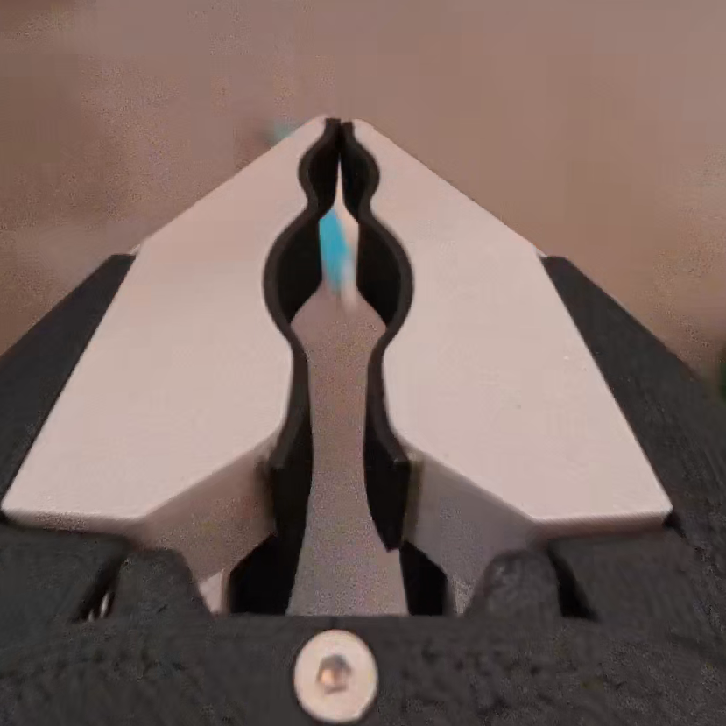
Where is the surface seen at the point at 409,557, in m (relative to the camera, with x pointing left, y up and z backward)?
(-0.012, -0.048, -0.210)

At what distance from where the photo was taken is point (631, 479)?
0.07m

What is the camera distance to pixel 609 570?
68 mm

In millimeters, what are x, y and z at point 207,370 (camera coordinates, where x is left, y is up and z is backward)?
(18, 0, -82)

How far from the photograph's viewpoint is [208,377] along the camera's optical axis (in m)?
0.08

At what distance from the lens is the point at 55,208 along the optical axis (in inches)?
7.93

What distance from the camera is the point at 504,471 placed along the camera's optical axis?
74 mm

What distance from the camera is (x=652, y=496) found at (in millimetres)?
72

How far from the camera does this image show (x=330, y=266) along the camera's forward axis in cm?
21.4

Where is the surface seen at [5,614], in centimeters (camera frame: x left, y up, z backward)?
(2.9, -1.9, -6.4)

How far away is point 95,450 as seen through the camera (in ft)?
0.24

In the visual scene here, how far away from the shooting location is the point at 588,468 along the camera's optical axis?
7.4 centimetres
